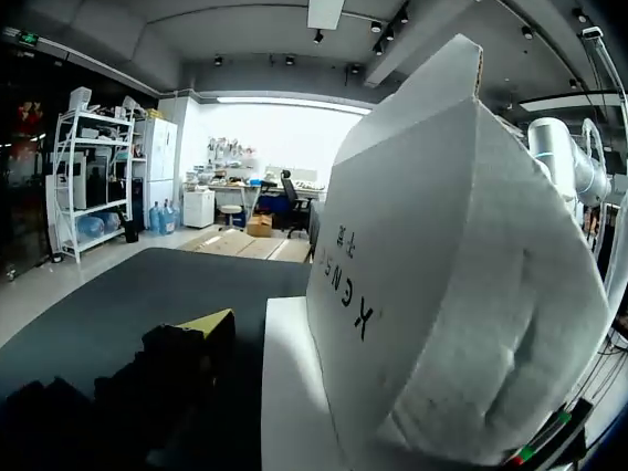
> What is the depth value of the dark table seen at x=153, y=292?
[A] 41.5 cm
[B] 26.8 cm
[A]
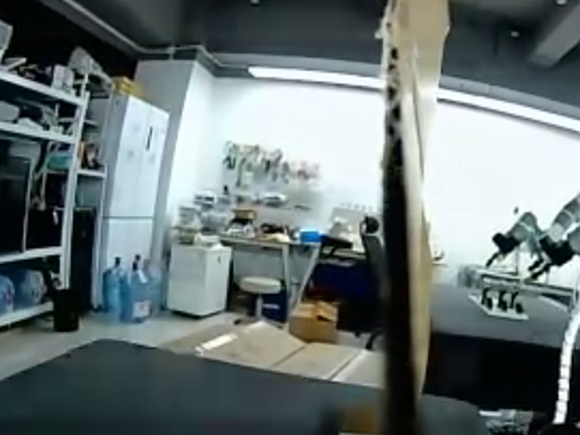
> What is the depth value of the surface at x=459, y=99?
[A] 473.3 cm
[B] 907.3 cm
[A]
